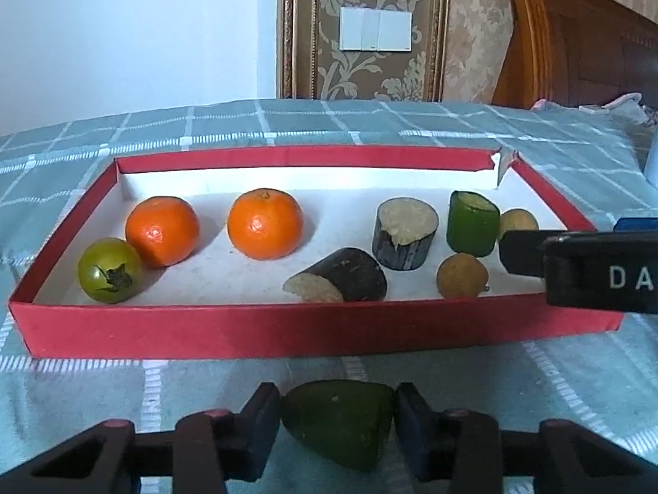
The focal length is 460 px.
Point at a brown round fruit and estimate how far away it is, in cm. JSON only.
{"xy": [462, 276], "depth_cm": 23.3}
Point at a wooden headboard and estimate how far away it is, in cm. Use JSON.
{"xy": [578, 47], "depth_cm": 109.5}
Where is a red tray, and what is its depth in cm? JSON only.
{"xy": [188, 312], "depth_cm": 17.8}
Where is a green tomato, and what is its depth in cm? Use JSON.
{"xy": [109, 267], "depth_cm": 21.0}
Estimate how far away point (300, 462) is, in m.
0.160
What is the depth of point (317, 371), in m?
0.199
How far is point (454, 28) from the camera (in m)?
0.996
